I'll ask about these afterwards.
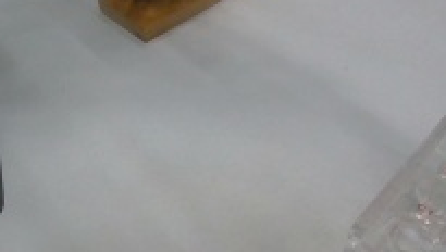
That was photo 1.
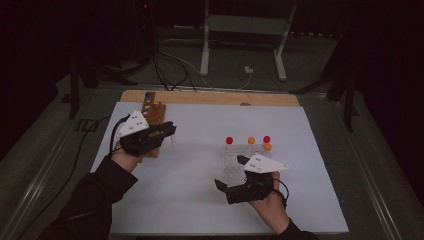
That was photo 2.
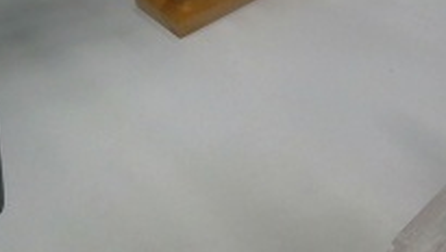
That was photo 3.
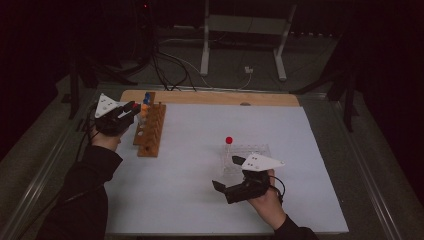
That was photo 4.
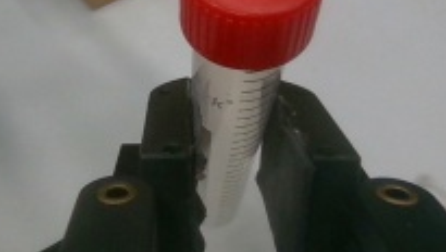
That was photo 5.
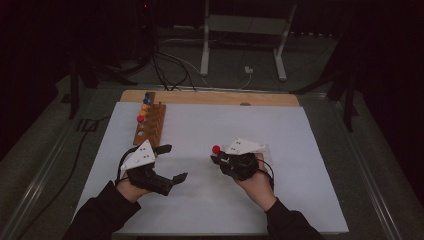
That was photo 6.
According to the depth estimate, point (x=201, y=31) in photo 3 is 37.3 cm from the camera.
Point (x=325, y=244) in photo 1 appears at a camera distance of 25.6 cm.
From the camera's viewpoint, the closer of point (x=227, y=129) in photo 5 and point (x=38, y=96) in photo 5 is point (x=227, y=129) in photo 5.
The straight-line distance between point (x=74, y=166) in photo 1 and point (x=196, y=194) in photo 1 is 8.0 cm.
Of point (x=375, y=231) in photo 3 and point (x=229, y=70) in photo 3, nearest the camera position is point (x=375, y=231) in photo 3.
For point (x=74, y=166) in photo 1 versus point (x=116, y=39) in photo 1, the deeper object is point (x=116, y=39) in photo 1.
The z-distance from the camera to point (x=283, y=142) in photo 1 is 30.3 cm.
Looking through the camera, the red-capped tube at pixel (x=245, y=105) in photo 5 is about 8.0 cm away.
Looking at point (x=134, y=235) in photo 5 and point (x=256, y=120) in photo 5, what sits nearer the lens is point (x=134, y=235) in photo 5.
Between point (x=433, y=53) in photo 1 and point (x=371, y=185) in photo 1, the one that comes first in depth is point (x=371, y=185) in photo 1.
